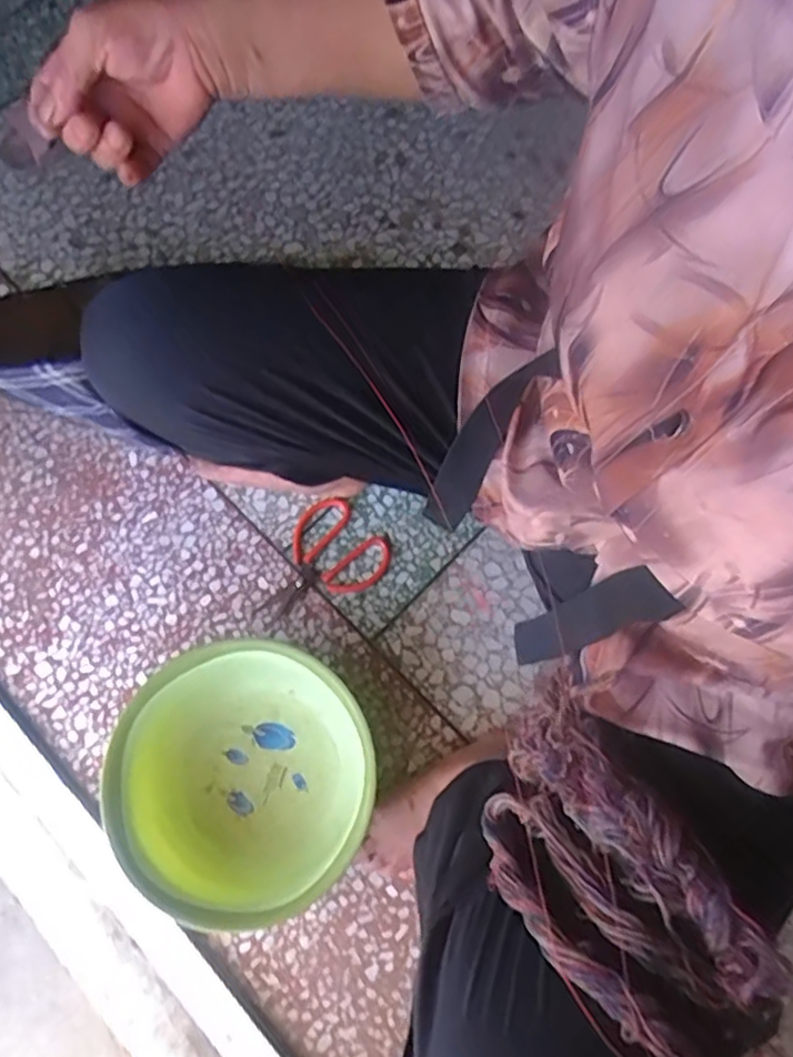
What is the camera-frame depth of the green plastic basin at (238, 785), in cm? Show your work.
Edge pixels: (238, 640), (238, 932)
Real span across the view ≈ 30.2 cm
Apparent span = 932 − 640 = 292 px
Focal length ≈ 690 px
Depth = focal length × real span ÷ apparent span = 690 × 30.2 ÷ 292 = 71.4 cm
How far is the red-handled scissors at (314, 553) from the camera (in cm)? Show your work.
Edge pixels: (331, 497), (273, 623)
Real span across the view ≈ 16.8 cm
Apparent span = √((331 − 273)² + (623 − 497)²) = 139 px
Depth = focal length × real span ÷ apparent span = 690 × 16.8 ÷ 139 = 83.4 cm
